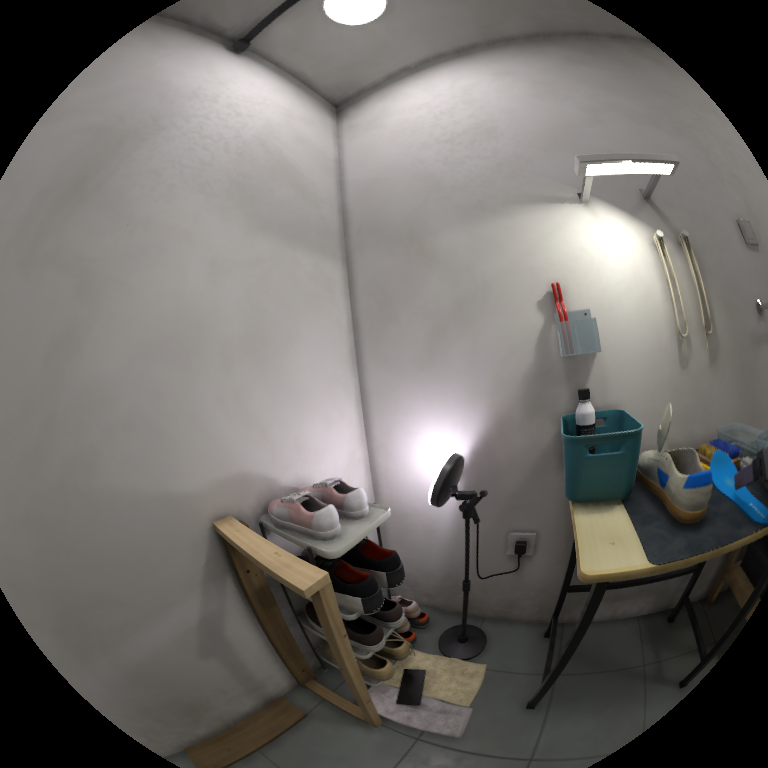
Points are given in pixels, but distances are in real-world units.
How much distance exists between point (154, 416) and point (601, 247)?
1061 mm

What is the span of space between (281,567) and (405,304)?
0.720m

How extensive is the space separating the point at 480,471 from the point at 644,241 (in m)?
0.802

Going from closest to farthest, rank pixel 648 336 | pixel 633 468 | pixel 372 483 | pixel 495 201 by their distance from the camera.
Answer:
pixel 633 468 < pixel 648 336 < pixel 495 201 < pixel 372 483

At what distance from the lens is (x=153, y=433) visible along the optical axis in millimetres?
338

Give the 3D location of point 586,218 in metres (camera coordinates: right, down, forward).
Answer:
(0.538, -0.440, 0.448)

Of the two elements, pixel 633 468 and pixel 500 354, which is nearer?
pixel 633 468

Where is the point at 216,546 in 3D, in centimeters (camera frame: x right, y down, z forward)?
(-35.0, 34.0, 39.5)

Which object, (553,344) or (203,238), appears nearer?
(203,238)

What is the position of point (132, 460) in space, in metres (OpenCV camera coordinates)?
(-0.440, 0.134, 0.293)

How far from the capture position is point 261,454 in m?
0.539

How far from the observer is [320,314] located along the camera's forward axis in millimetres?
748

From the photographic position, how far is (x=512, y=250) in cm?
57.8

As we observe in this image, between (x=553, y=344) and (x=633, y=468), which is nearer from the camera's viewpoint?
(x=633, y=468)

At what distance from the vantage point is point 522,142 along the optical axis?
48.8 cm

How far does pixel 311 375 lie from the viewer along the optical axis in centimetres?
69.9

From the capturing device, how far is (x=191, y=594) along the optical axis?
307 millimetres

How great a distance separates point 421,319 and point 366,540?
60.5cm

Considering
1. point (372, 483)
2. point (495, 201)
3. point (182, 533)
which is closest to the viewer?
point (182, 533)

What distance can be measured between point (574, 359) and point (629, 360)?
0.157 metres

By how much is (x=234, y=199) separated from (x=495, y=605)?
4.911 feet

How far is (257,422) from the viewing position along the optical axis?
1.777 feet

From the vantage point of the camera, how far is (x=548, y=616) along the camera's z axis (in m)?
0.521
